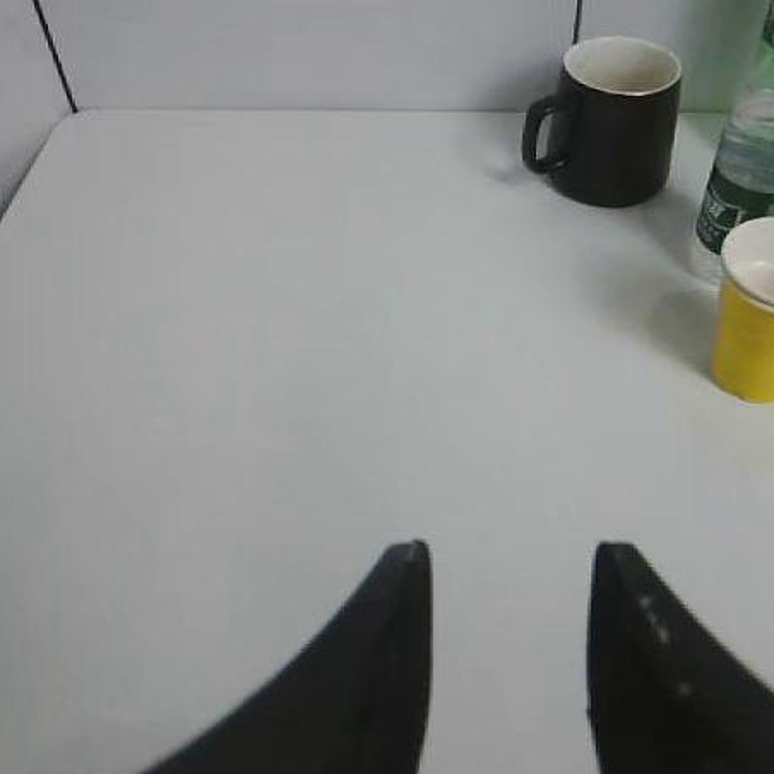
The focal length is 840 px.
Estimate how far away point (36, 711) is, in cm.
33.7
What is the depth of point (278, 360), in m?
0.48
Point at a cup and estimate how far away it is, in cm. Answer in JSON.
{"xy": [613, 112], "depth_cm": 55.0}
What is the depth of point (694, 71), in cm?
67.2
